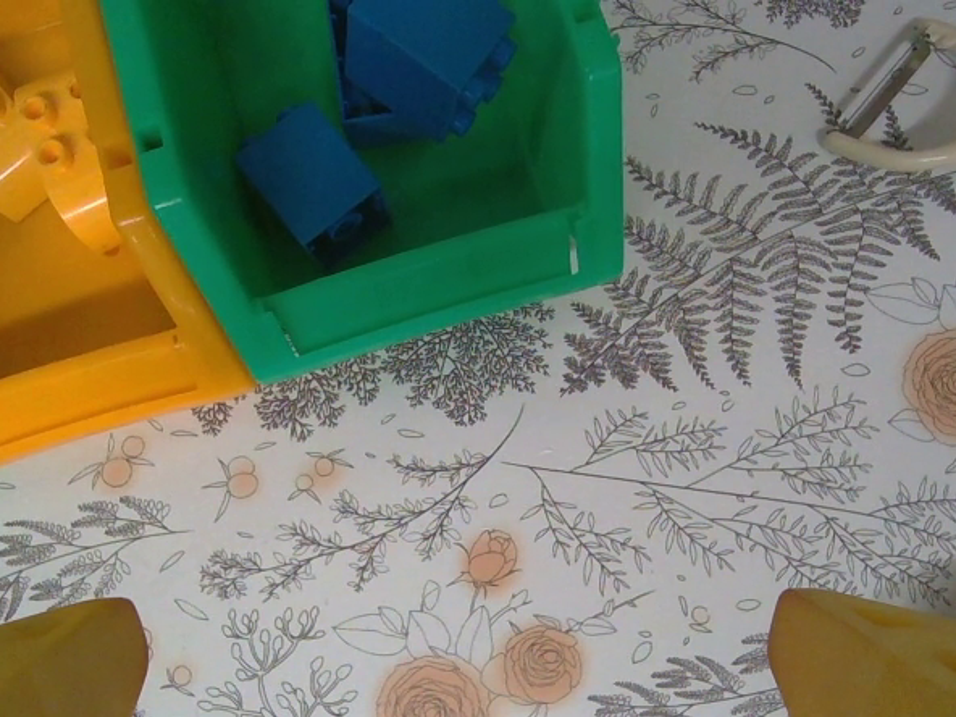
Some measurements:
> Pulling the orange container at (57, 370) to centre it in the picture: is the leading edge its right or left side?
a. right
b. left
a.
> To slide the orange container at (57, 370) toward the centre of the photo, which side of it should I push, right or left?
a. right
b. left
b.
